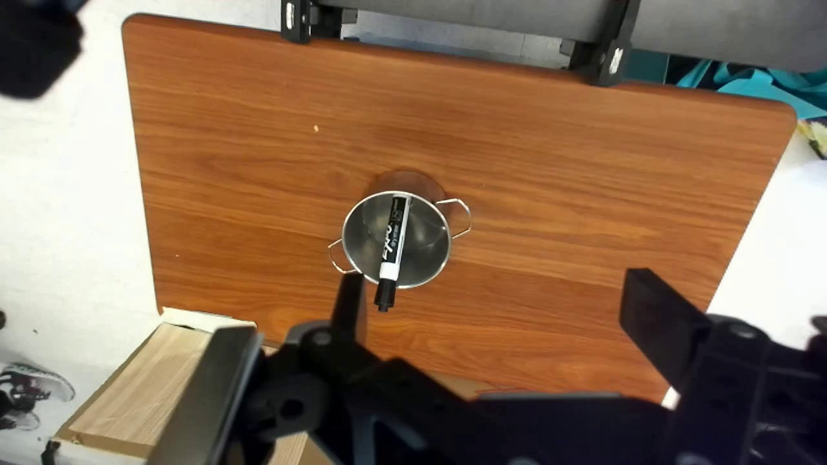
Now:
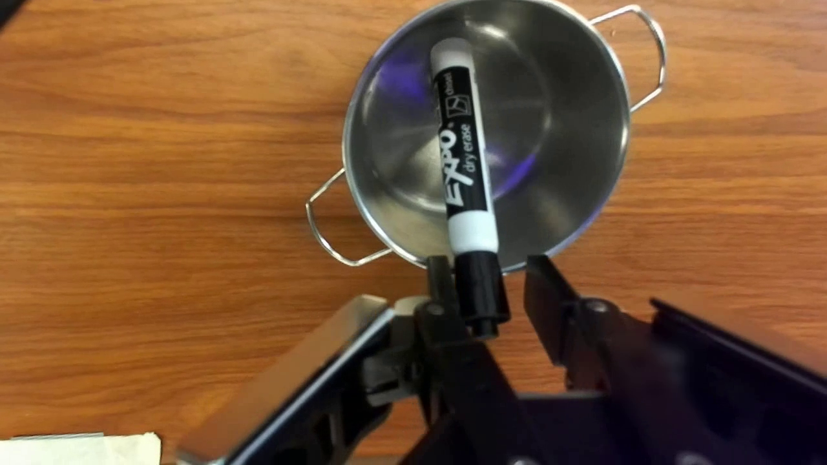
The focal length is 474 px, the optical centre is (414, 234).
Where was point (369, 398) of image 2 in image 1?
on the gripper
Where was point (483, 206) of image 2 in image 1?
[393, 261]
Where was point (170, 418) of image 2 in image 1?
[263, 316]
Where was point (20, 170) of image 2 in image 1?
[217, 201]
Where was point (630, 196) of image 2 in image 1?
[491, 258]
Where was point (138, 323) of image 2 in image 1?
[254, 272]
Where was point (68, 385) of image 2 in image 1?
[220, 293]
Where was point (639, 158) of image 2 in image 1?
[495, 241]
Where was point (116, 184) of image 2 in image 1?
[254, 213]
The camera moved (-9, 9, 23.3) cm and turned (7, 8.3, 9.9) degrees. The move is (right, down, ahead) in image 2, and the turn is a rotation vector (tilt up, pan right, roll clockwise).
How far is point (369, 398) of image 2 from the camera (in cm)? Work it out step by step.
Same point in image 1: it moves with the camera, so can't triangulate
Depth by eye ≈ 9.9 cm
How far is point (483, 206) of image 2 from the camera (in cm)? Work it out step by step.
Same point in image 1: (393, 261)
Lens distortion: small
Corrected for the turn = (393, 261) rotated by (-7, -8.3, -9.9) degrees = (333, 330)
Disparity in x = 333 - 483 = -150 px
Pixels from centre = 333 - 414 = -81 px
Depth = (focal length · move right - pixels from centre · move ahead) / disparity = (474 · (-9) - (-81) · 23.3) / (-150) = (-4266 - (-1887.3)) / (-150) = -2378.7 / (-150) = 15.9 cm
